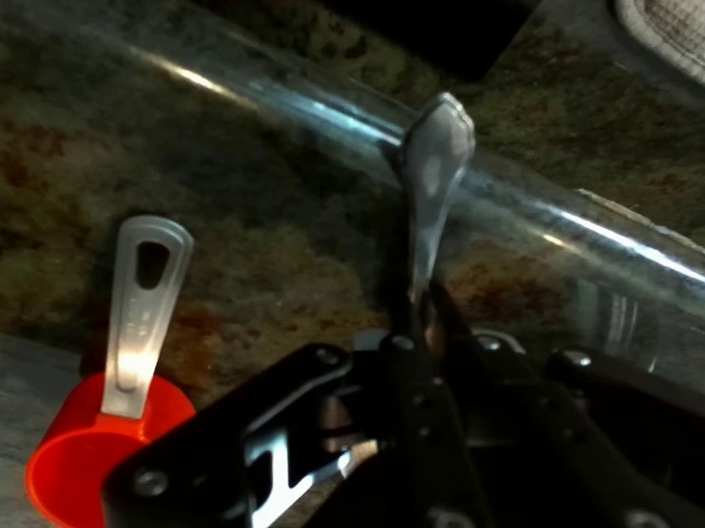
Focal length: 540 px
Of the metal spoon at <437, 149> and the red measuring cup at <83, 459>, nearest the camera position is the metal spoon.
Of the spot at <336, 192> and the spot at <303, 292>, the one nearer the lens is the spot at <336, 192>.
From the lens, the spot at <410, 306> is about 15.2 cm away.
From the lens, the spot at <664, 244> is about 18.7 cm away.
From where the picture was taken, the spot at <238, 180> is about 14.1 cm away.
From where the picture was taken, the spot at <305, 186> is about 14.4 cm away.
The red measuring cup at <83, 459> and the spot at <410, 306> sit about 13.1 cm from each other.
